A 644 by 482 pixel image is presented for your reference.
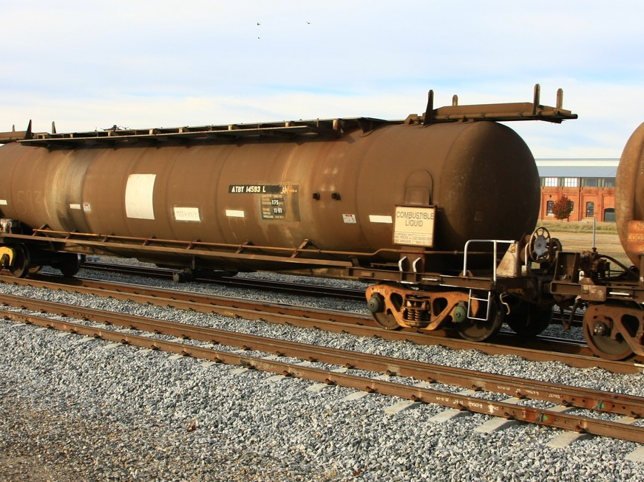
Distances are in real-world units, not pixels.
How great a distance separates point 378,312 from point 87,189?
8269 mm

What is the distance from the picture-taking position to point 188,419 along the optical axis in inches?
313

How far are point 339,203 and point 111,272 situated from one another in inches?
465

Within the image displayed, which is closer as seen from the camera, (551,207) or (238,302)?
(238,302)

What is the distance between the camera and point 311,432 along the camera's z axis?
7299 mm

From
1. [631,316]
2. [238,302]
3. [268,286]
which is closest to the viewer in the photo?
[631,316]

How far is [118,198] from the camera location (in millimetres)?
16440

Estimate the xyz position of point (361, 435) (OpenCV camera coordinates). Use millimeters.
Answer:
(390, 1908, 7131)

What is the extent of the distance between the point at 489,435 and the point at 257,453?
2245 millimetres

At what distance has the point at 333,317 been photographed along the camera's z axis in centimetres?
1366

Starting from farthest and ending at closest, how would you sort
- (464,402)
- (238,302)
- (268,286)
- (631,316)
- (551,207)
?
1. (551,207)
2. (268,286)
3. (238,302)
4. (631,316)
5. (464,402)

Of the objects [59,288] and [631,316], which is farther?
[59,288]

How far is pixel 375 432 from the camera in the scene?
7.21 m

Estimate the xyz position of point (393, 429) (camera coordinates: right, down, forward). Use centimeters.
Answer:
(72, 188, 728)

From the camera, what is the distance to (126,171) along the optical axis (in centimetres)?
1637

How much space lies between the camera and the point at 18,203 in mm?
19064

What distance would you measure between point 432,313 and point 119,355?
4.92 meters

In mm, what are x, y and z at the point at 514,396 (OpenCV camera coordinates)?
(2218, 1792, 8422)

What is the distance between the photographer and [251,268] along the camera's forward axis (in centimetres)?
1525

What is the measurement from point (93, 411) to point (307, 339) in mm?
4336

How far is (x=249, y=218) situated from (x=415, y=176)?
3725 mm

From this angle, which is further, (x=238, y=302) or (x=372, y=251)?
(x=238, y=302)

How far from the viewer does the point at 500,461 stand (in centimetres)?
649
